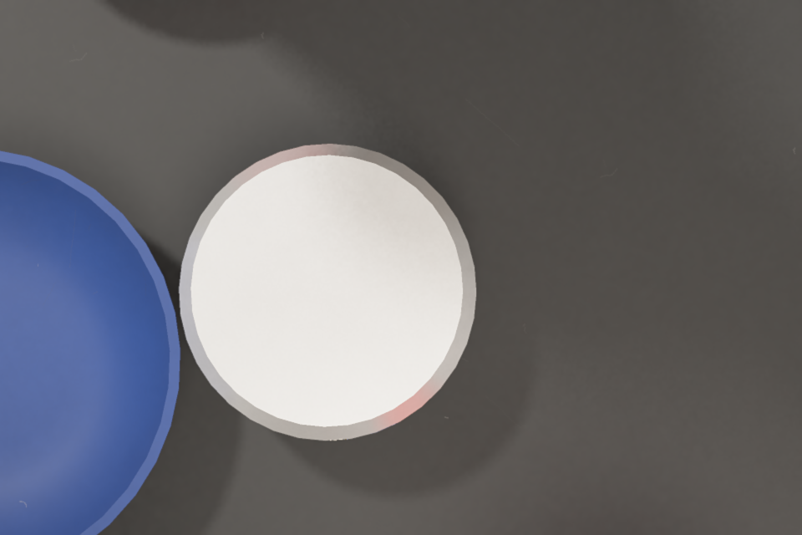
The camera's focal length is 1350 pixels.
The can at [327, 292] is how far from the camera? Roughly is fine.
0.38 metres
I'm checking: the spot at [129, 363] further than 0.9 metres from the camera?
nope
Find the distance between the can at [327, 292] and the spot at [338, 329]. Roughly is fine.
0.01 metres
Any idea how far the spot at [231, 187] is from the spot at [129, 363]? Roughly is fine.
0.06 metres
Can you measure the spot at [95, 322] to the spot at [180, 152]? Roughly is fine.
0.06 metres
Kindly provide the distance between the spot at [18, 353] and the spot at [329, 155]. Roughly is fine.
0.12 metres
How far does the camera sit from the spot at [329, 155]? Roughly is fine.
0.39 metres
